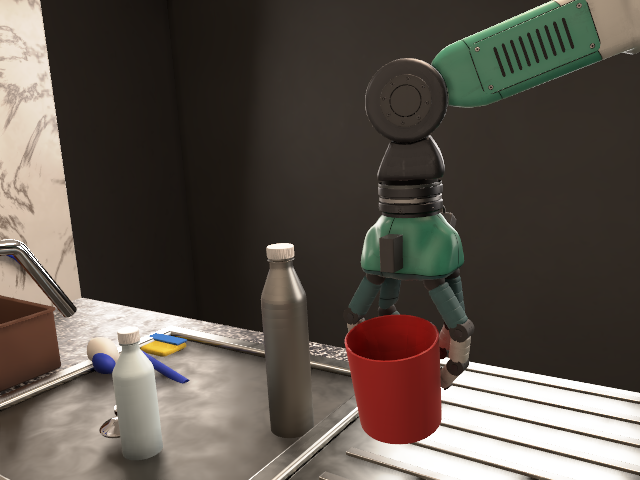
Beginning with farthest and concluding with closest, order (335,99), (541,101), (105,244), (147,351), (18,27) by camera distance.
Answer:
(105,244) > (335,99) > (541,101) > (18,27) > (147,351)

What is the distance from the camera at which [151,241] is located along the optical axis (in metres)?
3.302

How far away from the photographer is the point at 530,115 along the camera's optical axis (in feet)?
7.677

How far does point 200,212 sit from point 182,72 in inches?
31.22

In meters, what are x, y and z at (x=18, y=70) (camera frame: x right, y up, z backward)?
(-0.844, 0.475, -1.660)

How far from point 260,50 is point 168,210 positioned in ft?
3.437

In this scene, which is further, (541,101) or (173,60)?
(173,60)

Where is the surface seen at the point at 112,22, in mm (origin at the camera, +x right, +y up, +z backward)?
(-1051, 1101, -3002)

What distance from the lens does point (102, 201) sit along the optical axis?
3021 mm

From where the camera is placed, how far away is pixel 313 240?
9.991 feet

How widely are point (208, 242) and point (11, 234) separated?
1.808 metres

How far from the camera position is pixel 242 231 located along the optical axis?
330.4 centimetres

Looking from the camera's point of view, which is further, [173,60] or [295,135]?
[173,60]

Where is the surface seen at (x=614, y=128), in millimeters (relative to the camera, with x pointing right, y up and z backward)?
(1086, 411, -2186)

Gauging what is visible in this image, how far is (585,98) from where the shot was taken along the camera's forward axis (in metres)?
2.220

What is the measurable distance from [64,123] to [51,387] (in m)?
2.029

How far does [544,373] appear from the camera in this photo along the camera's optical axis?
2.511 metres

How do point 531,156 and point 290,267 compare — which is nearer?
point 290,267

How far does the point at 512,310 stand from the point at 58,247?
5.899ft

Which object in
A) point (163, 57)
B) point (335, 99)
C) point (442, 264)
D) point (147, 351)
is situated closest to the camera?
point (442, 264)

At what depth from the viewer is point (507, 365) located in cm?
259.6

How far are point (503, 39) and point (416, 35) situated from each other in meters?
2.181

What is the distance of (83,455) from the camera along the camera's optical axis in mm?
878
